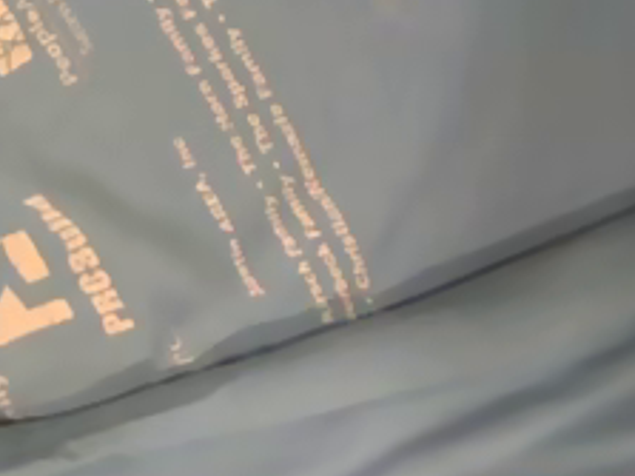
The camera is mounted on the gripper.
Prompt: pixel (482, 121) vs pixel (55, 286), which is further away
Response: Pixel (55, 286)

